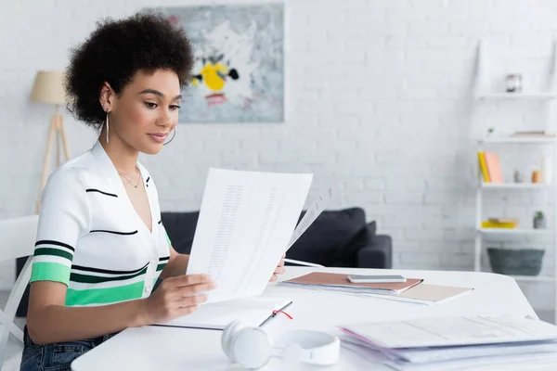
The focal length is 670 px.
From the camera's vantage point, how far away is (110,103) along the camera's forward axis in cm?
154

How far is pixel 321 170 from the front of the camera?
4.39m

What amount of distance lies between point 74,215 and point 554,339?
34.9 inches

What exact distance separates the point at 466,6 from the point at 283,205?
3.46m

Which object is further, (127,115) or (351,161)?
(351,161)

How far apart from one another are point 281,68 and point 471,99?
48.4 inches

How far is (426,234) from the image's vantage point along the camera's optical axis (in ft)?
14.1

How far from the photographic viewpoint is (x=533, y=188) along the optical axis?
4.22 metres

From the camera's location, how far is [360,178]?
4.36 meters

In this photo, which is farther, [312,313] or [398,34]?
[398,34]

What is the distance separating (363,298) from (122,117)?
2.21 feet

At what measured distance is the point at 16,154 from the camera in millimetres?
4645

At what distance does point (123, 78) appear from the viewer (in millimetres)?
1508

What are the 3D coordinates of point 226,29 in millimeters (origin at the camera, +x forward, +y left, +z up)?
(4434, 340, 1032)

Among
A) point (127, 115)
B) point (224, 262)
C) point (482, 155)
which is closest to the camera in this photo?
point (224, 262)

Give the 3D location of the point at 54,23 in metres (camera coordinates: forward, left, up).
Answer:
(4.62, 1.54, 1.11)

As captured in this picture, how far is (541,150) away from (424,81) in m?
0.85

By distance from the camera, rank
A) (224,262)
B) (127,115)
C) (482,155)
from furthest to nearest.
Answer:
(482,155), (127,115), (224,262)

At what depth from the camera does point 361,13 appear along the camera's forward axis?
433 cm

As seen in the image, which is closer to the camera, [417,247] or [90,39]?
[90,39]

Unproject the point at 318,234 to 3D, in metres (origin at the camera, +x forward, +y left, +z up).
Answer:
(3.57, -0.21, -0.26)

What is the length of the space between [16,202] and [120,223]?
354 cm

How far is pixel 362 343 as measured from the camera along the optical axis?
3.31ft
